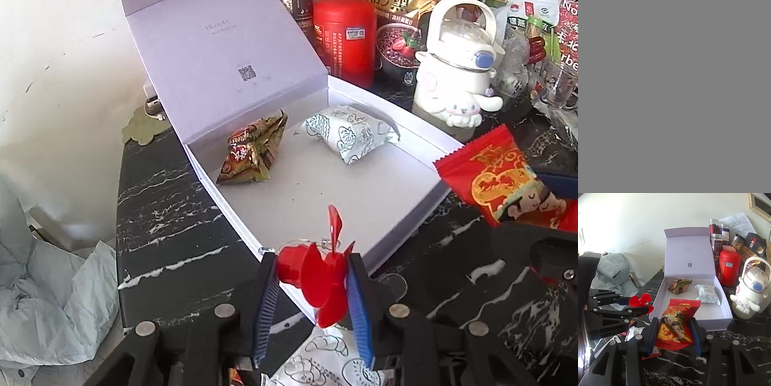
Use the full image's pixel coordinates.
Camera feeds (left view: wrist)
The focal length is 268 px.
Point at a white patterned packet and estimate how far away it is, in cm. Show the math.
Location: (348, 131)
Opposite edges: (323, 109), (374, 149)
Size in pixels = sqrt((374 - 323)^2 + (149 - 109)^2) = 65 px
Physical size ≈ 7.5 cm
Depth = focal length * physical size / size in pixels = 268 * 7.5 / 65 = 30.9 cm
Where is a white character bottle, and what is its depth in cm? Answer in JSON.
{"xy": [455, 74], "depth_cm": 25.3}
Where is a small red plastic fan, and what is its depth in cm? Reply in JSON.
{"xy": [321, 279], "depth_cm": 9.7}
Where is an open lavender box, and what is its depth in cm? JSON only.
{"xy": [343, 196], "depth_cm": 28.6}
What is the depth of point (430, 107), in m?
0.276
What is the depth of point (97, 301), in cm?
41.2
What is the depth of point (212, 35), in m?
0.296
